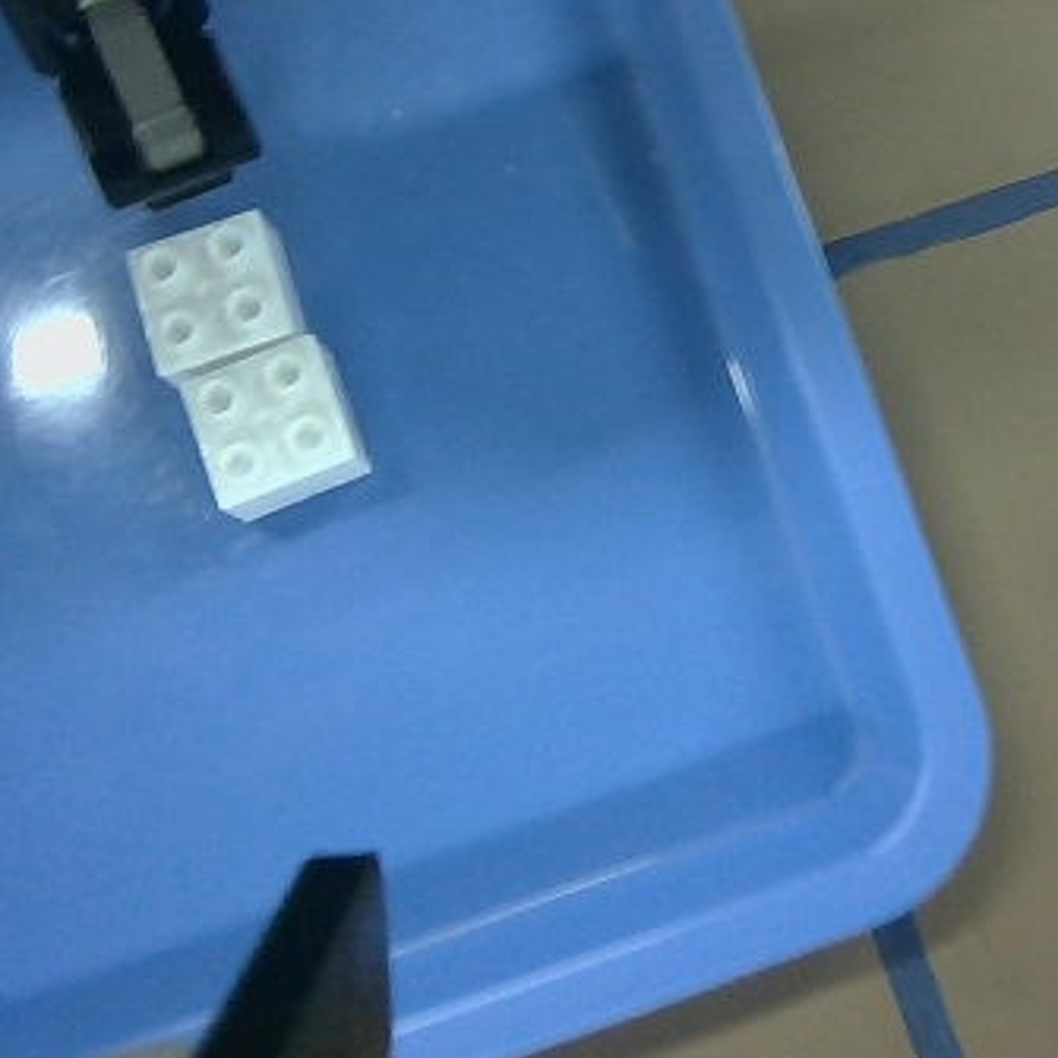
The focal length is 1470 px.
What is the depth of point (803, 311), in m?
0.33
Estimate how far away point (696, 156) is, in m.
0.35
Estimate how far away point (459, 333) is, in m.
0.36
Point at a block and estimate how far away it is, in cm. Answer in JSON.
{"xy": [270, 412], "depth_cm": 33.3}
